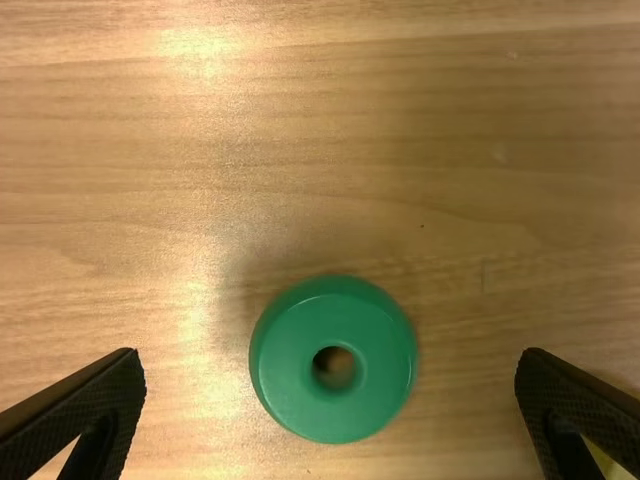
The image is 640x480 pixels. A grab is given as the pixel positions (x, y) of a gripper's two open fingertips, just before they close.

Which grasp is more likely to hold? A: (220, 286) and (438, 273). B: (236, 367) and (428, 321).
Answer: B

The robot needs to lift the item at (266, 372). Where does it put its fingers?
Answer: [[224, 350], [439, 344]]

